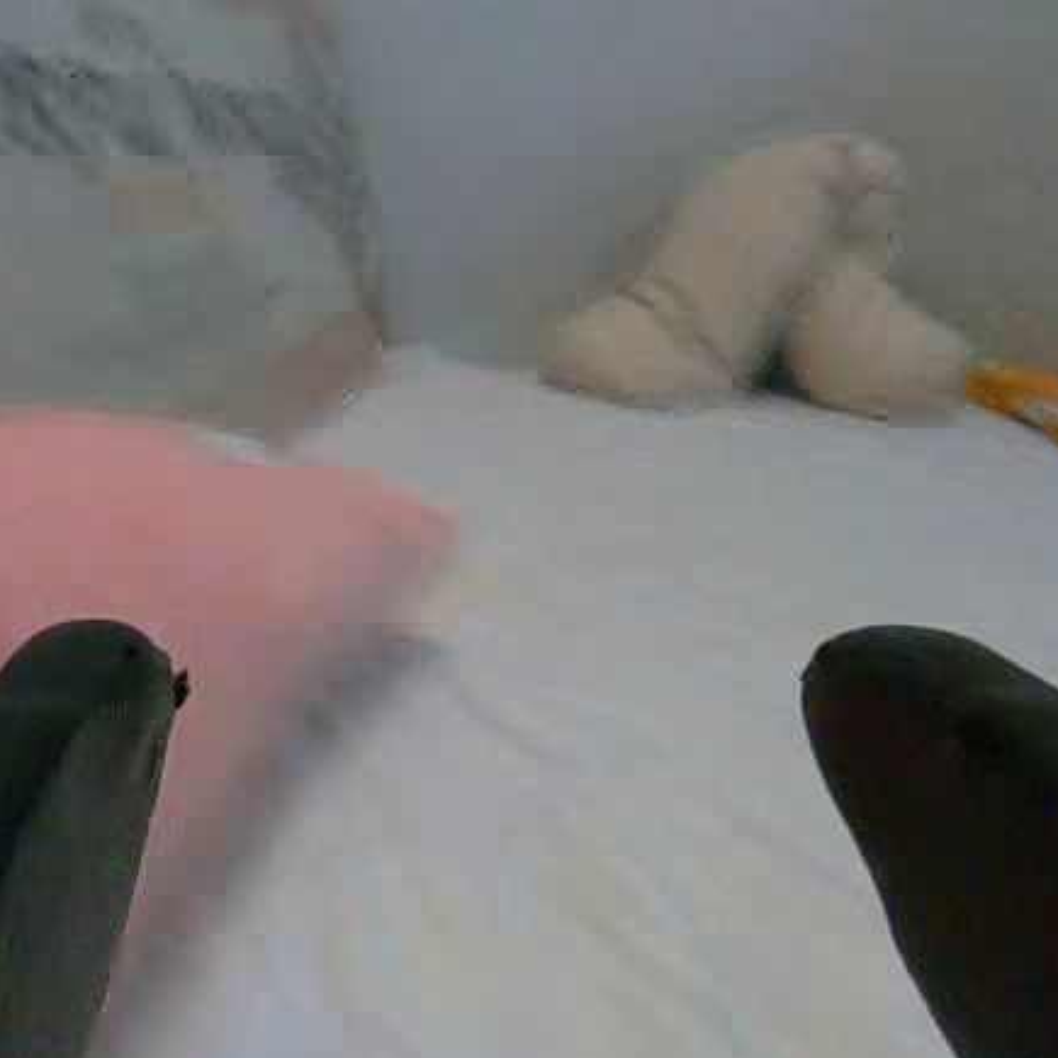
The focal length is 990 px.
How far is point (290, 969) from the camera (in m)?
0.304
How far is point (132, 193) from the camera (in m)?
0.677
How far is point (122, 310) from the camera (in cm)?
65.3
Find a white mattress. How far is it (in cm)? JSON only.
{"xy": [553, 918], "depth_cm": 33.8}
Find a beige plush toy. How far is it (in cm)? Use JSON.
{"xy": [774, 254], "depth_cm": 96.9}
